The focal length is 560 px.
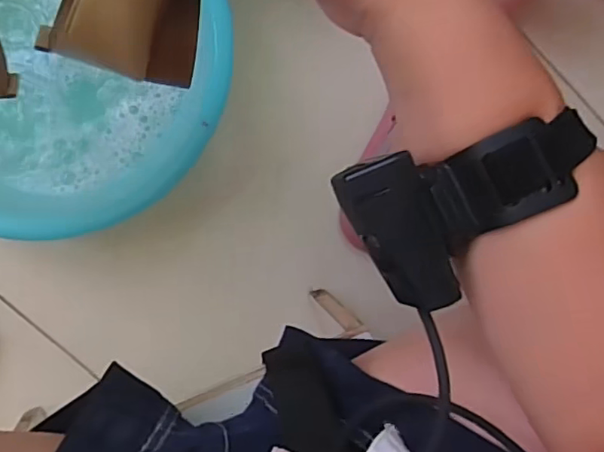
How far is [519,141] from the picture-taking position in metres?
0.230

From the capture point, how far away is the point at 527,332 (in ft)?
0.844

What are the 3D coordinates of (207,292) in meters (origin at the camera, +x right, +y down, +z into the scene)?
(-0.102, 0.069, 0.598)

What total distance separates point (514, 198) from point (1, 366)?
1.737 feet

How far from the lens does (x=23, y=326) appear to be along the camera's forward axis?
1.852 feet

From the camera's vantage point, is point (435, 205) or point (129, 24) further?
point (129, 24)

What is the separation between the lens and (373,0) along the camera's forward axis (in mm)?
227

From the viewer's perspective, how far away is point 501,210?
9.29 inches

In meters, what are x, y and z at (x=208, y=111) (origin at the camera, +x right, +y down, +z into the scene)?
(-0.085, -0.103, 0.494)

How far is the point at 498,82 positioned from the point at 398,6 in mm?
50

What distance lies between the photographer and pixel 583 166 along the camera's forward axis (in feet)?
0.769

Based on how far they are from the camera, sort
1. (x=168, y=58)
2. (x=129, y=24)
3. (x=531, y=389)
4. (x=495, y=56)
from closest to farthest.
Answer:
1. (x=495, y=56)
2. (x=531, y=389)
3. (x=129, y=24)
4. (x=168, y=58)

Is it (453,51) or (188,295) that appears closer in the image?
(453,51)

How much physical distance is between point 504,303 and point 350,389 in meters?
0.124

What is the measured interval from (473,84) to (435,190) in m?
0.046

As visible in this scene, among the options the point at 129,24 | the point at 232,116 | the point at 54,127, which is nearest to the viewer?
the point at 129,24

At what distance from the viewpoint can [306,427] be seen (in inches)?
12.40

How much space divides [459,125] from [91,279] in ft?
1.499

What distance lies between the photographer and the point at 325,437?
308mm

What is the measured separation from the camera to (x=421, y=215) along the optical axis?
0.799 ft

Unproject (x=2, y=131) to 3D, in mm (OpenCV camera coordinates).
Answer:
(-288, -91, 518)

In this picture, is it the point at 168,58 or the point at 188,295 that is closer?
the point at 168,58

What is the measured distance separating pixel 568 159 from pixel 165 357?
46.5cm
